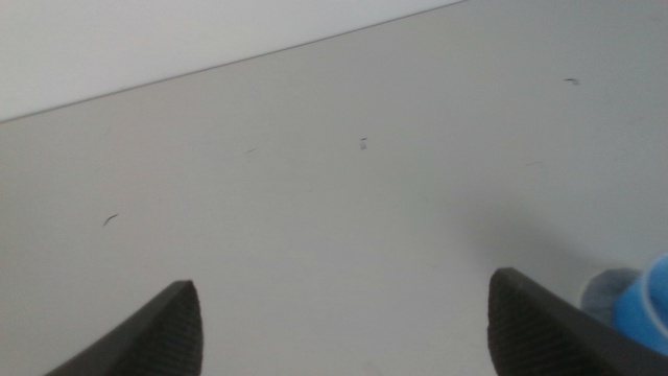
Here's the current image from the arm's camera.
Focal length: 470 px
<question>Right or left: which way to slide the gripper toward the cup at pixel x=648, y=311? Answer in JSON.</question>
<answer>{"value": "right"}</answer>
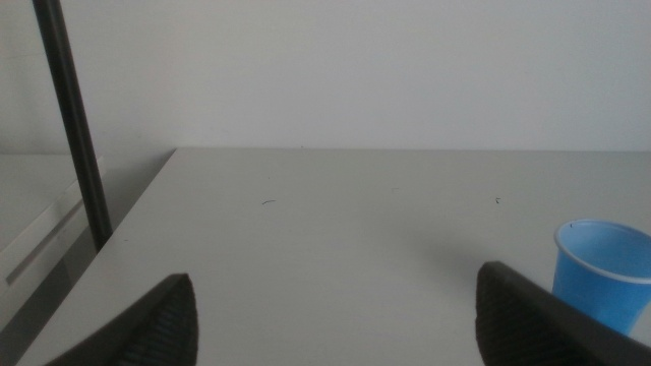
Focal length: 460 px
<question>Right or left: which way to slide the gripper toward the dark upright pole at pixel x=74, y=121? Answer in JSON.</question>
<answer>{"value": "left"}</answer>
